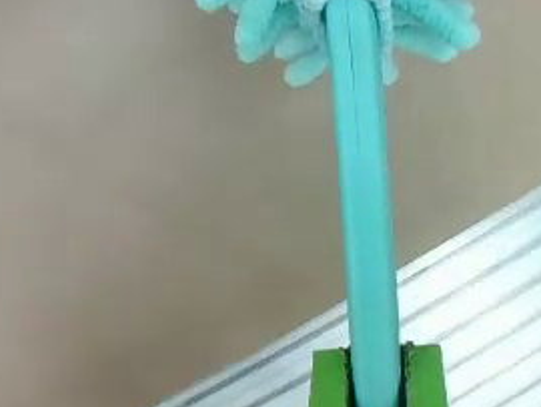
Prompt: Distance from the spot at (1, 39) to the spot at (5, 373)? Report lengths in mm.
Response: 191 millimetres.

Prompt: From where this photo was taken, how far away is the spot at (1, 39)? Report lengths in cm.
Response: 35.4 centimetres.

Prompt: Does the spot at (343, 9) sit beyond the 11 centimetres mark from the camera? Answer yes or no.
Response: Yes.

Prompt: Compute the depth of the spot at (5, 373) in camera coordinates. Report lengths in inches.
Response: 15.9 inches.

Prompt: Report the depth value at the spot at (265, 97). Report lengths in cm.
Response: 37.5 centimetres.

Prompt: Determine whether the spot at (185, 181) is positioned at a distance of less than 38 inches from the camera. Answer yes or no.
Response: Yes.

